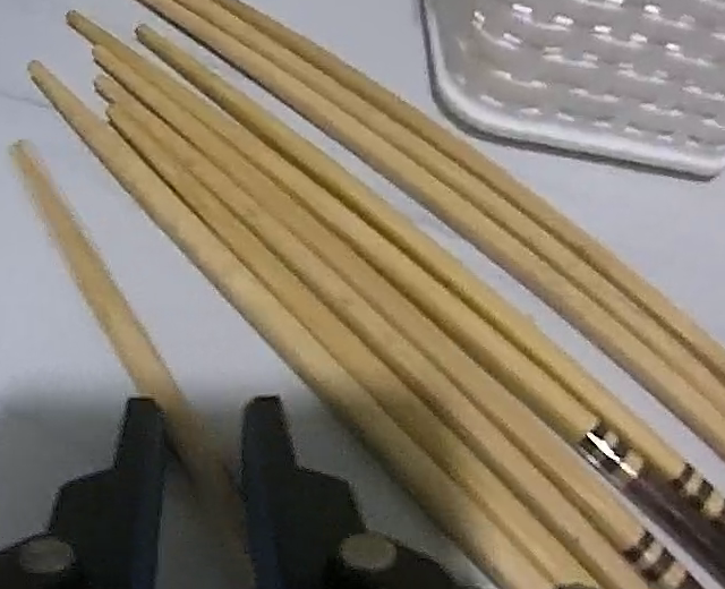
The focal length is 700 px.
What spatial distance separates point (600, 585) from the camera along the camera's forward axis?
0.117 m

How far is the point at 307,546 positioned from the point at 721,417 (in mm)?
112

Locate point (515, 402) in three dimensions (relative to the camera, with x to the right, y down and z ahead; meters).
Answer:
(0.031, 0.022, 0.137)

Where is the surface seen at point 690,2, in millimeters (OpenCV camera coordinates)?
(85, -67, 148)

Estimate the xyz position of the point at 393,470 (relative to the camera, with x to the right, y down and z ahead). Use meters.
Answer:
(0.007, 0.033, 0.130)

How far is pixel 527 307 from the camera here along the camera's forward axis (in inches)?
6.22

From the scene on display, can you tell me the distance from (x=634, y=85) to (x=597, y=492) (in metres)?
0.105

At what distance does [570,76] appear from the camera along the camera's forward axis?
6.66 inches

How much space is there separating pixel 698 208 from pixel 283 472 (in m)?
0.153

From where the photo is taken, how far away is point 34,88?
171 mm

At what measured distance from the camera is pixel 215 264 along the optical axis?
0.147 meters

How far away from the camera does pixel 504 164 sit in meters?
0.183

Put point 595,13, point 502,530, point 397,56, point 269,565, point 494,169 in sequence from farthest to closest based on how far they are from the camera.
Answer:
1. point 397,56
2. point 494,169
3. point 595,13
4. point 502,530
5. point 269,565

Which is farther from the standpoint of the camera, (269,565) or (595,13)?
(595,13)

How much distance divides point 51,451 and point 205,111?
0.095m

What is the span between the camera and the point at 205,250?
0.148 metres

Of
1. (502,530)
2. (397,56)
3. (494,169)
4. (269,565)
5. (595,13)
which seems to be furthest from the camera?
(397,56)

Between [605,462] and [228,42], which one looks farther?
[228,42]

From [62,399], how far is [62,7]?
135 millimetres

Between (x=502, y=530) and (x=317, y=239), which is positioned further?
(x=317, y=239)

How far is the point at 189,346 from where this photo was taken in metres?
0.139

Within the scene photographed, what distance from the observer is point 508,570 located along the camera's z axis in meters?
0.117

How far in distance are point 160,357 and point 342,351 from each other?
0.121 feet
